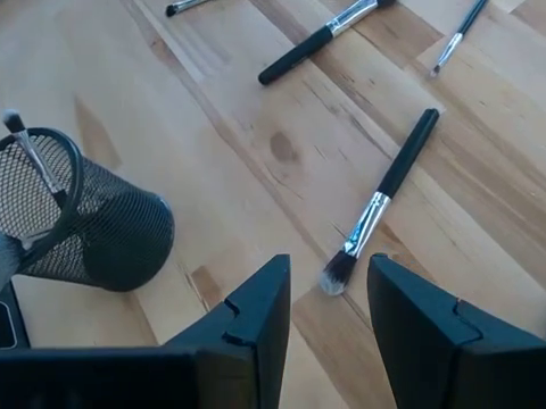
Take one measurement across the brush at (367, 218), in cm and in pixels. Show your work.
Physical size ≈ 14.4 cm
Opposite edges: (327, 292), (428, 109)
Size in the image = √((428 − 327)² + (292 − 109)²) = 209 px
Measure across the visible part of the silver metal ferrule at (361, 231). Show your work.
Physical size ≈ 4.5 cm
Opposite edges: (349, 253), (383, 194)
Size in the image = √((383 − 349)² + (253 − 194)²) = 68 px
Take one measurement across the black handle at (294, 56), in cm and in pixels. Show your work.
Physical size ≈ 7.1 cm
Opposite edges: (259, 82), (330, 32)
Size in the image = √((330 − 259)² + (82 − 32)²) = 87 px
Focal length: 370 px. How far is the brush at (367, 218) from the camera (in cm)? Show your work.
Depth = focal length × physical size / size in the image = 370 × 14.4 / 209 = 25.5 cm
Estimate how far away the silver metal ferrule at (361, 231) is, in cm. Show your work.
Depth = focal length × physical size / size in the image = 370 × 4.5 / 68 = 24.5 cm
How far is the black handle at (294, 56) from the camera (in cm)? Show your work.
Depth = focal length × physical size / size in the image = 370 × 7.1 / 87 = 30.2 cm
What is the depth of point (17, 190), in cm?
22.1
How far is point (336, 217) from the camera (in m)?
0.257
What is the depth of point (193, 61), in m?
0.344
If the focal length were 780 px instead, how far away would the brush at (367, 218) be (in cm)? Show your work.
Depth = focal length × physical size / size in the image = 780 × 14.4 / 209 = 53.7 cm
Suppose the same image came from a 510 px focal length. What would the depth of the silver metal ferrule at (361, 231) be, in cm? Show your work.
Depth = focal length × physical size / size in the image = 510 × 4.5 / 68 = 33.8 cm
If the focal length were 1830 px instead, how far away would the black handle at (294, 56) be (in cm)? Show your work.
Depth = focal length × physical size / size in the image = 1830 × 7.1 / 87 = 149.3 cm
